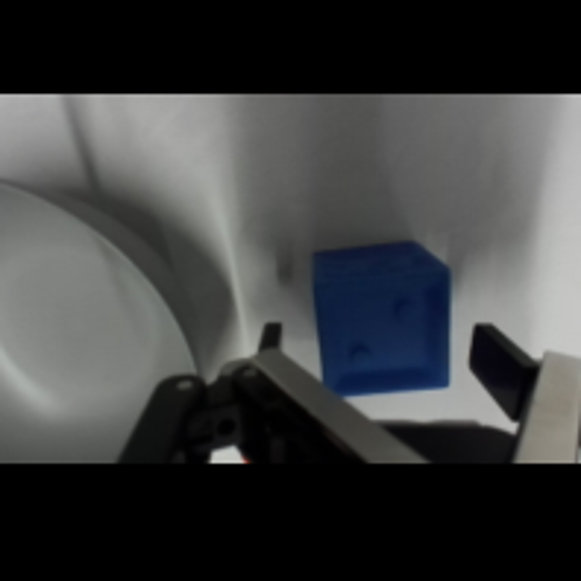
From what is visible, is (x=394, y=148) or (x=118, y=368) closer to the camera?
(x=394, y=148)

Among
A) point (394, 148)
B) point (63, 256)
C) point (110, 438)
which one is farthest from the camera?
point (110, 438)

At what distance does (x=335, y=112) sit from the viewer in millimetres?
159

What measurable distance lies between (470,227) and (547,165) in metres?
0.043

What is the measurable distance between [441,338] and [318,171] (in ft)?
0.307

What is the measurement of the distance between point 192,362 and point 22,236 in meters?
0.119

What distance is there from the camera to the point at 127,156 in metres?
0.170

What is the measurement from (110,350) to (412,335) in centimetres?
16.0

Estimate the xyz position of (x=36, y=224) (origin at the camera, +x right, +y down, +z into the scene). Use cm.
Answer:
(-12.2, -3.2, 17.6)

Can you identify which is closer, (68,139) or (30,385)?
(68,139)

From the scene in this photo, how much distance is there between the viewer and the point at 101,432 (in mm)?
208

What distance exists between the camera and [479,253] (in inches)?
6.87

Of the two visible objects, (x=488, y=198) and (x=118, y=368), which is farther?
(x=118, y=368)

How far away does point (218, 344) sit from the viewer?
198 millimetres

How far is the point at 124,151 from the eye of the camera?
170 millimetres

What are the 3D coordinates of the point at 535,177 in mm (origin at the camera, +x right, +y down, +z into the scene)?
(116, -54, 162)

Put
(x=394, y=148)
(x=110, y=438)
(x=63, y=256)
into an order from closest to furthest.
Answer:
1. (x=394, y=148)
2. (x=63, y=256)
3. (x=110, y=438)

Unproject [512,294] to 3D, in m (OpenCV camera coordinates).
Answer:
(0.116, 0.002, 0.180)

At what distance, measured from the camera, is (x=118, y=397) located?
20.8cm

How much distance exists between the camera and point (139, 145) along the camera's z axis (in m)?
0.168

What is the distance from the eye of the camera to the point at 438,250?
0.175m

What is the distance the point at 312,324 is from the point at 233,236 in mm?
62

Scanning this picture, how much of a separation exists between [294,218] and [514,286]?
0.390ft
